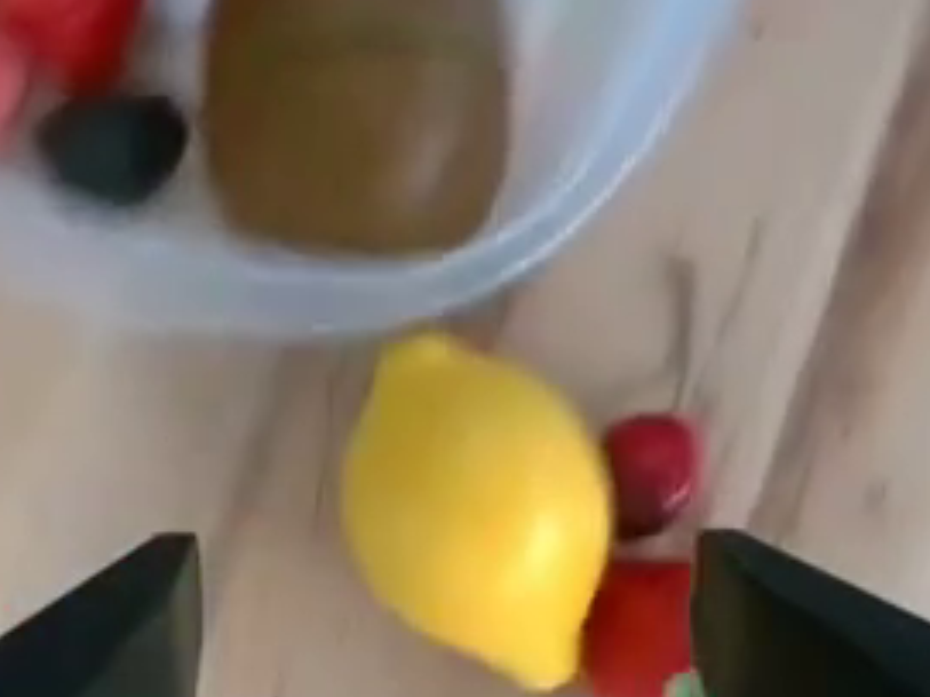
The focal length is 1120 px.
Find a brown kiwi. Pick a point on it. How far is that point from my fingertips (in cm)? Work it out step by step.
Where the fingertips would meet: at (462, 582), depth: about 10.9 cm
Brown kiwi: at (355, 70), depth: about 16.4 cm
Forward = object depth - fingertip depth = 16.4 - 10.9 = 5.5 cm
Right of the fingertips: about -1.0 cm
Down from the fingertips: about -6.6 cm
Distance = sqrt(forward^2 + right^2 + down^2) = sqrt(5.5^2 + (-1.0)^2 + (-6.6)^2) = 8.6 cm
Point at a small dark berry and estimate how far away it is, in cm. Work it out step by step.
Pixel: (114, 145)
Edges: (111, 94), (111, 204)
Apparent size = 204 - 94 = 110 px
Physical size: about 1.8 cm
Depth = focal length * physical size / apparent size = 1120 * 1.8 / 110 = 18.3 cm
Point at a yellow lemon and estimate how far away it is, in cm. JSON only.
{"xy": [475, 513], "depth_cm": 16.9}
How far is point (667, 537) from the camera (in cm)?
21.2
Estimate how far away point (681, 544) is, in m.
0.212
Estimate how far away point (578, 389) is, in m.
0.214
